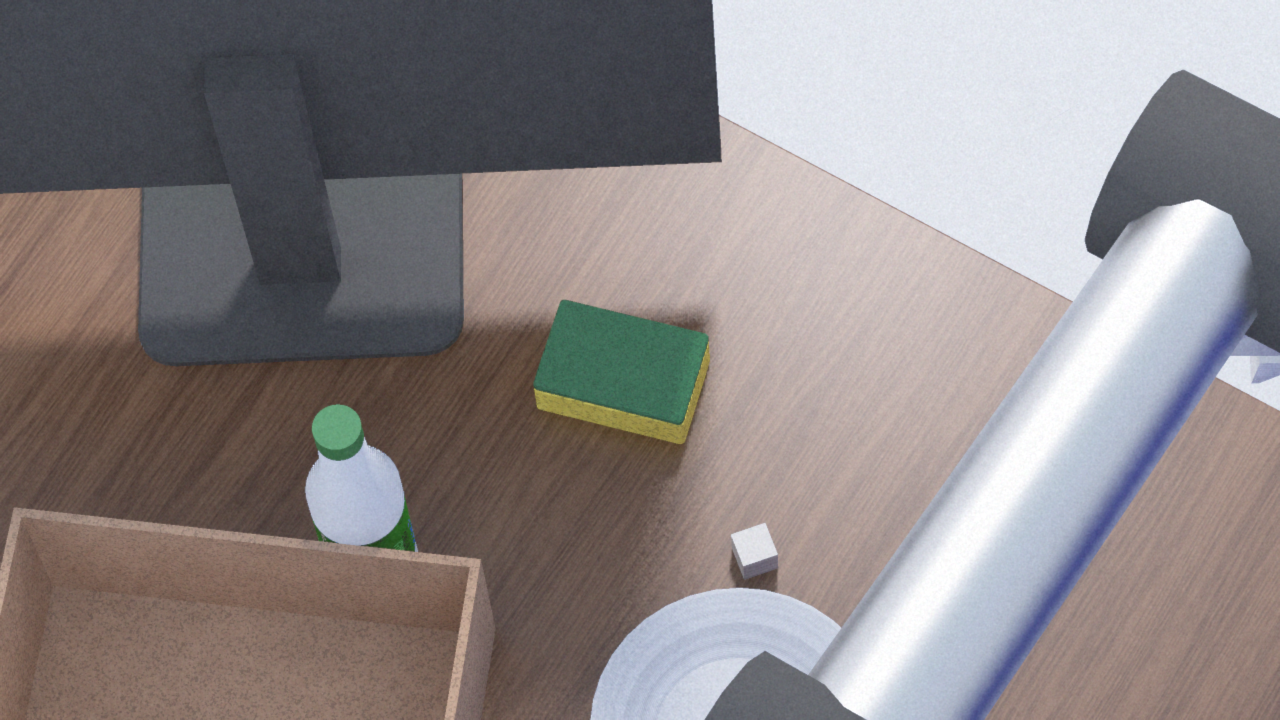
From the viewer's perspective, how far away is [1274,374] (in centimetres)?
233.0

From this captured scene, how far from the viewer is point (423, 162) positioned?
2717mm

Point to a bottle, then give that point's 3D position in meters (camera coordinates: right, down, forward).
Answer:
(355,487), at (-0.176, 0.079, 2.568)

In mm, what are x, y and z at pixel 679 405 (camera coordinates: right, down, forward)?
(26, 30, 2731)

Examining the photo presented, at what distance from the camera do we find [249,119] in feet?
8.536

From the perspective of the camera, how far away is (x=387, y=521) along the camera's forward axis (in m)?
2.604

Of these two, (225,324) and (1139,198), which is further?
(225,324)

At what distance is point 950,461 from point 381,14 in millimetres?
502

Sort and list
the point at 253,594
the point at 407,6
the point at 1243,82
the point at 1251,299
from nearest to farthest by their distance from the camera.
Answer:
1. the point at 1251,299
2. the point at 407,6
3. the point at 253,594
4. the point at 1243,82

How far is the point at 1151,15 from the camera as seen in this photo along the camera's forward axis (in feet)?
11.872

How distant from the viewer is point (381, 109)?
265.0 centimetres

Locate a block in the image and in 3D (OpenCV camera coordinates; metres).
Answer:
(754,551), at (0.074, 0.124, 2.701)

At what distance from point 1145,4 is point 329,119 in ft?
3.828

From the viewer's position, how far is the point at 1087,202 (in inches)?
139.55

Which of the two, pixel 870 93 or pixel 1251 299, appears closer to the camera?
pixel 1251 299

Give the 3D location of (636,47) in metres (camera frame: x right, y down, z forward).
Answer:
(-0.002, -0.194, 2.585)

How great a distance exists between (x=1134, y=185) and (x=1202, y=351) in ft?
0.327

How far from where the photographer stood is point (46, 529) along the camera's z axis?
8.671 feet

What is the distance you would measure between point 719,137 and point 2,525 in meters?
0.542
